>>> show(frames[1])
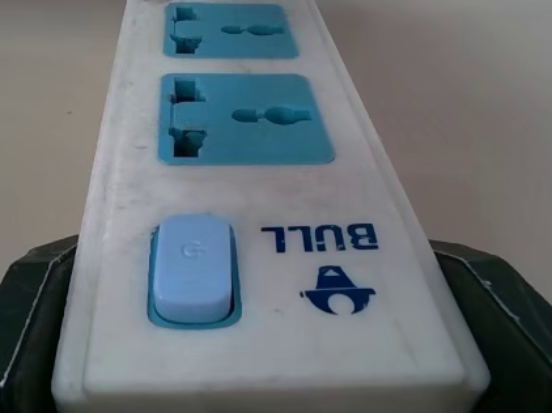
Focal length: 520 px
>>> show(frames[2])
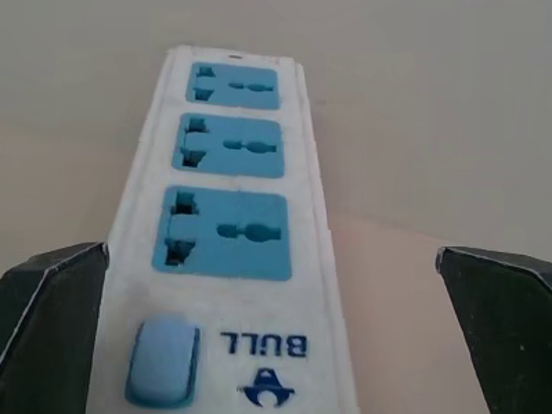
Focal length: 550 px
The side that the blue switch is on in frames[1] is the left.
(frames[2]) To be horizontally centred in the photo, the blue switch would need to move right.
